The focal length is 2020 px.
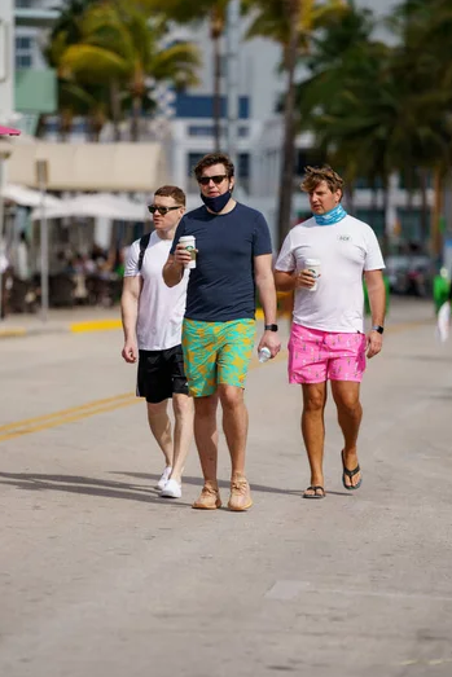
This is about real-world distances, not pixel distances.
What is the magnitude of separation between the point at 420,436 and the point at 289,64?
4122cm

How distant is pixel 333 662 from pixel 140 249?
5268 millimetres

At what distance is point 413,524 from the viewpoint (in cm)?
1073

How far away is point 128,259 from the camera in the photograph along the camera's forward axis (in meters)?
12.0

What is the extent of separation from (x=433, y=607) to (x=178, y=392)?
3.93 m

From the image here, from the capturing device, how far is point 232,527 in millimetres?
10523

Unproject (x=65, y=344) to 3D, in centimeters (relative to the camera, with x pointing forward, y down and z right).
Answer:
(3143, 10, -250)

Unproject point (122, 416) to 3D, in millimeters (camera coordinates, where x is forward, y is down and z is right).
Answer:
(17803, 685, -913)

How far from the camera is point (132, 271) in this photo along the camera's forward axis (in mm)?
12002

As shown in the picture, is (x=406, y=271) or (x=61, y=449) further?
(x=406, y=271)

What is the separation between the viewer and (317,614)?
26.2 feet

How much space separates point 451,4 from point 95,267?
28140mm

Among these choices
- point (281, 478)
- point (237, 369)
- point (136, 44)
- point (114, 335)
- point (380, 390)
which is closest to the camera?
point (237, 369)

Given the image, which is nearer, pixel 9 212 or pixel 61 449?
pixel 61 449

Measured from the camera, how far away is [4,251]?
4609cm

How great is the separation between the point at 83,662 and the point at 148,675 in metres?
0.30

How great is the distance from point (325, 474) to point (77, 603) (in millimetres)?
5317

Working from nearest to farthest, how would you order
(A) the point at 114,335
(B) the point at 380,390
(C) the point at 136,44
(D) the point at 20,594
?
1. (D) the point at 20,594
2. (B) the point at 380,390
3. (A) the point at 114,335
4. (C) the point at 136,44

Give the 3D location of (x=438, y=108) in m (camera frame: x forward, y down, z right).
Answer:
(79.31, -9.03, 8.32)

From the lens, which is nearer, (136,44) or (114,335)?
(114,335)

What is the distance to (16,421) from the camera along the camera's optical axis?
1724 cm

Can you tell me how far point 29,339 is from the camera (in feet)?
109

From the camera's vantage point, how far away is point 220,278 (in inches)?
431
